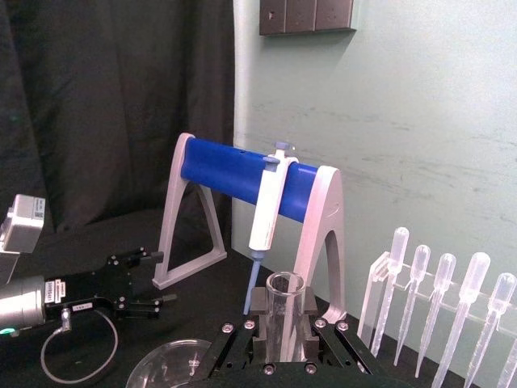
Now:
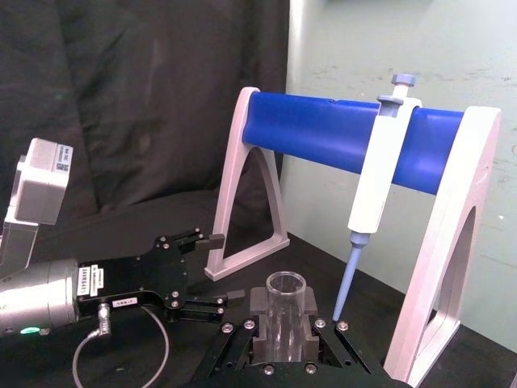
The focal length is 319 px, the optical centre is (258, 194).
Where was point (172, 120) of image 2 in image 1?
[125, 148]
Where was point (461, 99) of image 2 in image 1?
[363, 136]
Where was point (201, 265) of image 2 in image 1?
[149, 276]
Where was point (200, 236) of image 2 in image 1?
[144, 254]
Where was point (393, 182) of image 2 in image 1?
[280, 213]
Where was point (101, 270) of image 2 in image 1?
[63, 283]
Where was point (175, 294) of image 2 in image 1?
[122, 299]
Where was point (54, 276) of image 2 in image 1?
[26, 289]
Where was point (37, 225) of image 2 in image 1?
[19, 253]
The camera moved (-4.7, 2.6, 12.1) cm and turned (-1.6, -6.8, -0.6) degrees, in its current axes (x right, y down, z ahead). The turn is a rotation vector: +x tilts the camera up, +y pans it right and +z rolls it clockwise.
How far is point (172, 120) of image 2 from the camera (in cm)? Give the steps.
Same point in image 1: (125, 148)
Lens distortion: small
Corrected for the turn = (125, 148) rotated by (1.6, 6.8, 0.6) degrees = (168, 140)
Parallax in y = 140 - 120 = 20 px
Pixels from centre = 140 - 194 = -54 px
Depth = (focal length * move down - pixels from centre * move ahead) / parallax = (319 * 2.6 - (-54) * 12.1) / 20 = (829.4 - (-653.4)) / 20 = 1482.8 / 20 = 74.1 cm
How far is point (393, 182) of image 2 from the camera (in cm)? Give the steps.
Same point in image 1: (280, 213)
Lens distortion: small
Corrected for the turn = (280, 213) rotated by (1.6, 6.8, 0.6) degrees = (318, 205)
Parallax in x = 318 - 393 = -75 px
Pixels from centre = 318 - 258 = 60 px
Depth = (focal length * move right - pixels from centre * move ahead) / parallax = (319 * (-4.7) - 60 * 12.1) / (-75) = (-1499.3 - 726) / (-75) = -2225.3 / (-75) = 29.7 cm
